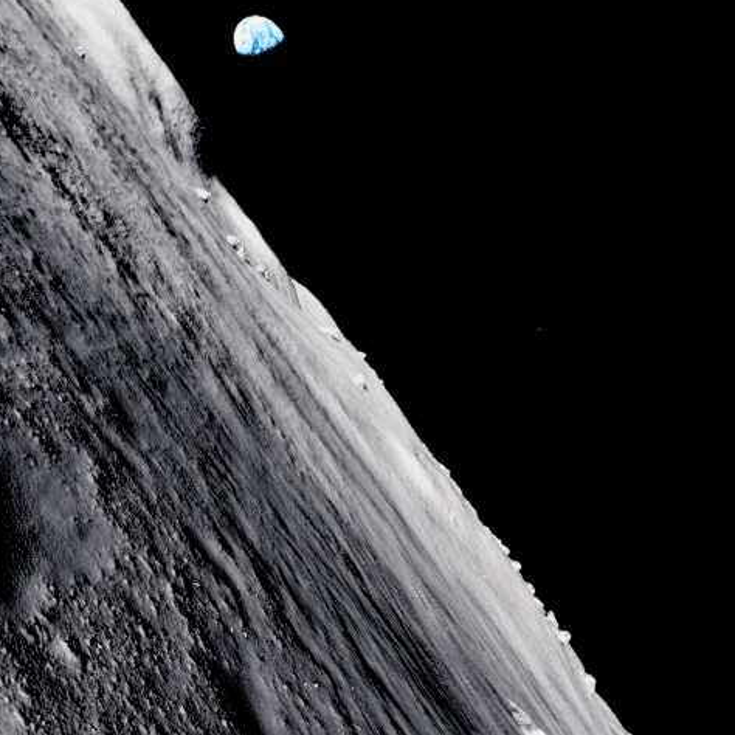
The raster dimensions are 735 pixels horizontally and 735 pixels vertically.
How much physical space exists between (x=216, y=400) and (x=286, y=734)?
12641 mm

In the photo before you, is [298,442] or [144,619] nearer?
[144,619]

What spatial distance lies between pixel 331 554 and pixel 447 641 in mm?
15478

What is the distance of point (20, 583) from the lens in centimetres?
296

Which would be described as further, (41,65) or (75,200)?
(41,65)

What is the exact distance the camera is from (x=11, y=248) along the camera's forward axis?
829cm

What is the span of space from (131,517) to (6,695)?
2659 millimetres

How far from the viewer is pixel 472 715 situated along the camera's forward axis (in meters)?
16.9

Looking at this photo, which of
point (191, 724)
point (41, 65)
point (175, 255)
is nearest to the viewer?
point (191, 724)

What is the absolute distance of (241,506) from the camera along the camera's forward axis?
9.44 metres

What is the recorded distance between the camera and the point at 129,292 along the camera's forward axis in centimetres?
1606

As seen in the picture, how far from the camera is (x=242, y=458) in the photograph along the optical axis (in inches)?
532

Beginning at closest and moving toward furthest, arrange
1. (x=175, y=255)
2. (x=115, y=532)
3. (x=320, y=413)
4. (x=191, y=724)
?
(x=191, y=724), (x=115, y=532), (x=175, y=255), (x=320, y=413)

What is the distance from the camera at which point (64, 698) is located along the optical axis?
8.68 feet

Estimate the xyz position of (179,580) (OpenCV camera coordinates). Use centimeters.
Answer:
(-186, 210, 487)

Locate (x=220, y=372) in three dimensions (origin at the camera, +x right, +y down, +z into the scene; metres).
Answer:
(-6.35, 0.23, 21.27)

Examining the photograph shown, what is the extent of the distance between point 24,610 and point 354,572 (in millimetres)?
14663

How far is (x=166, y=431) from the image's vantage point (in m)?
8.57

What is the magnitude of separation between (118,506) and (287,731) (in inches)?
104

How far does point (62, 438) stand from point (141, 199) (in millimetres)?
37326

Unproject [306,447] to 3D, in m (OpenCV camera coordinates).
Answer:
(-3.58, 4.59, 28.51)

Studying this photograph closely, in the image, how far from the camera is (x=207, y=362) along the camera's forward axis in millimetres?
20203

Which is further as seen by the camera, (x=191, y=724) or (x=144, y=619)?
(x=144, y=619)
